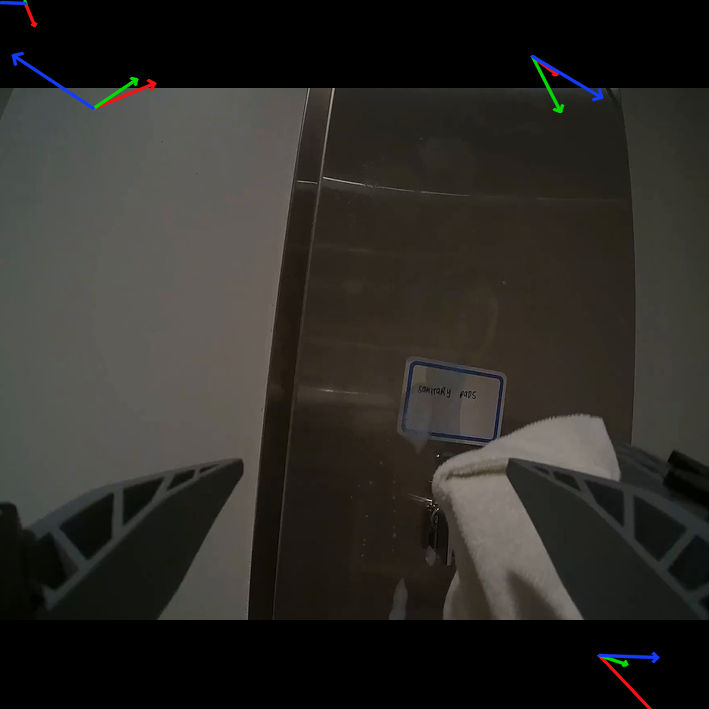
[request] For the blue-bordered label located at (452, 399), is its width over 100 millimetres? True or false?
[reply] False.
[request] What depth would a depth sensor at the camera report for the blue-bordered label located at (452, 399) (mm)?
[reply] 299 millimetres.
